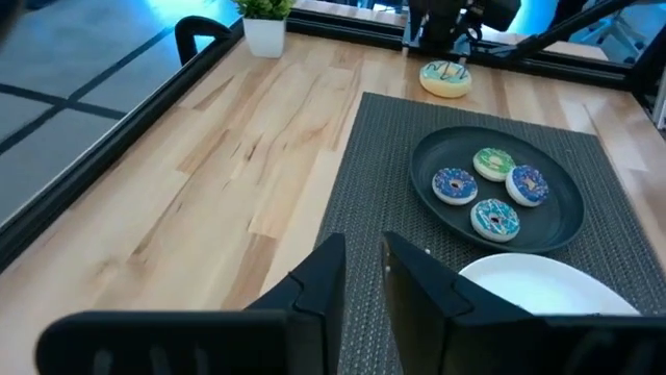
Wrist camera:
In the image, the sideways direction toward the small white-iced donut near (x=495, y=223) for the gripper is right.
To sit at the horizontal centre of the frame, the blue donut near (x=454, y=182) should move left.
